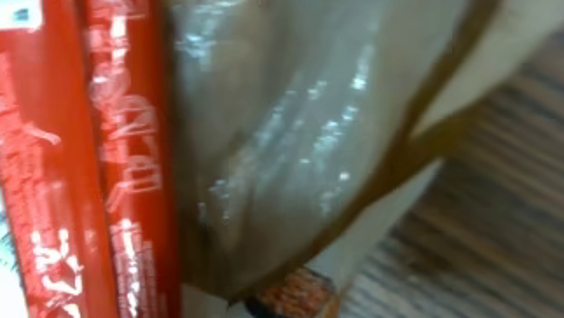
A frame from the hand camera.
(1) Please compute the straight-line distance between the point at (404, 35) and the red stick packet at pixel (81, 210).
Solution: It comes to 2 in.
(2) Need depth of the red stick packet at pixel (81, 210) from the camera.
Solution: Roughly 3 in.
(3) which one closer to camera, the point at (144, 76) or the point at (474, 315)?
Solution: Closer: the point at (144, 76)
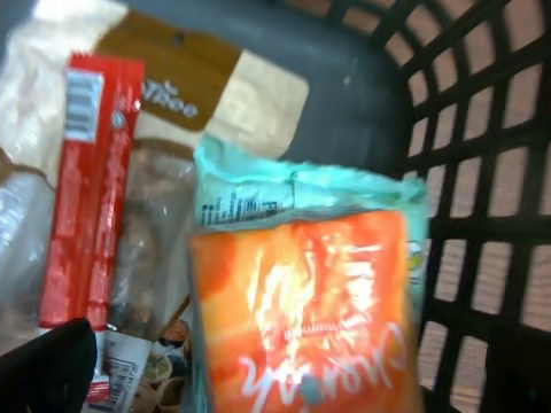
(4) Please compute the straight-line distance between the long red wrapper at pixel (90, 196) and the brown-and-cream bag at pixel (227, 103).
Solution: It comes to 3 in.
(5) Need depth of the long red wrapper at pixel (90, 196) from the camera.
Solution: Roughly 7 in.
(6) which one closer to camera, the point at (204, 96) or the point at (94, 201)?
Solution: Closer: the point at (94, 201)
